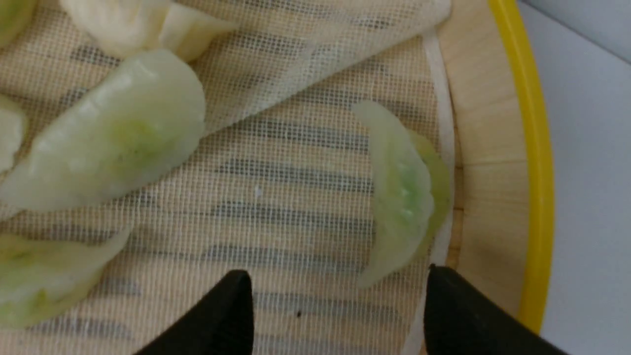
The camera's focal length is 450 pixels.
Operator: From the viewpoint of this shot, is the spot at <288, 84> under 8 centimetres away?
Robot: No.
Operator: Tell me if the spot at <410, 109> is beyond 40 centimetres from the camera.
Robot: No.
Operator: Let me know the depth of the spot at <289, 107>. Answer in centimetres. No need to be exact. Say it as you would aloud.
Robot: Sixteen centimetres.
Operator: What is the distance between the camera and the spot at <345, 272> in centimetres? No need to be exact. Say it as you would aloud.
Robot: Seventeen centimetres.
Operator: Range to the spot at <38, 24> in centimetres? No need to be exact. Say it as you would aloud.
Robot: Fifteen centimetres.
